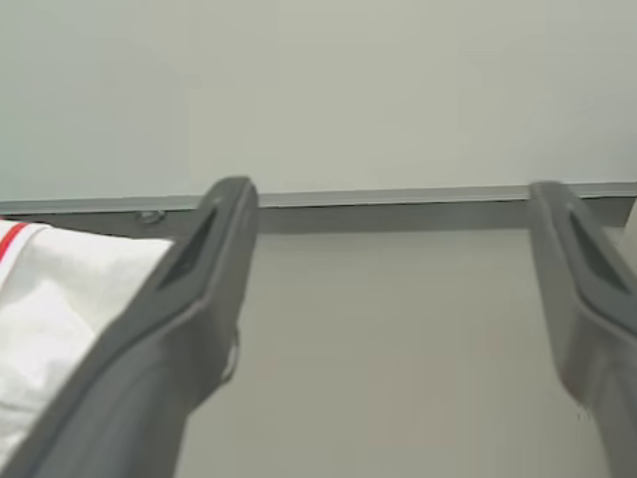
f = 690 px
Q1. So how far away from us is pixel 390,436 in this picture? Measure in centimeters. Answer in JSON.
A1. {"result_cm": 64}

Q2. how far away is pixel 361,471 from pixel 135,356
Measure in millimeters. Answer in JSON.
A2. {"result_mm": 572}

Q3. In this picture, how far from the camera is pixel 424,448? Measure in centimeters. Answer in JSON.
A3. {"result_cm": 63}

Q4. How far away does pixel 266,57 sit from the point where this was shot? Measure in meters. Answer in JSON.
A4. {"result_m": 0.71}

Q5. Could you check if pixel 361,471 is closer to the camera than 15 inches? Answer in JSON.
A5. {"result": false}

